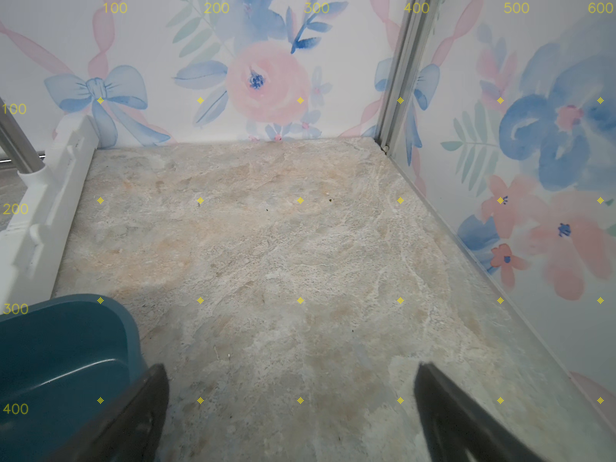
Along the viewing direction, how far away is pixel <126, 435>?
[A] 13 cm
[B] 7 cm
B

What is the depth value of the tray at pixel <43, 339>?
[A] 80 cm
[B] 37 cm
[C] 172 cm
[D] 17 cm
D

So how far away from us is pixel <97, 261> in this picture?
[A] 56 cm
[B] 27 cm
B

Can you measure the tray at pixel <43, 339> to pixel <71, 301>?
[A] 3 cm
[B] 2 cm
A

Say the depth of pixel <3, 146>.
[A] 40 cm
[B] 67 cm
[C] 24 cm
C

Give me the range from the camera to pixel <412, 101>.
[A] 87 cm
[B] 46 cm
B

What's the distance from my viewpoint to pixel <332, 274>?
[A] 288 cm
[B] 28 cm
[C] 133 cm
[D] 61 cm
B

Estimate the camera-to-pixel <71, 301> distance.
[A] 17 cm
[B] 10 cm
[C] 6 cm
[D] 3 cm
A

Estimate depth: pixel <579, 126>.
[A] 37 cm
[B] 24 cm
B

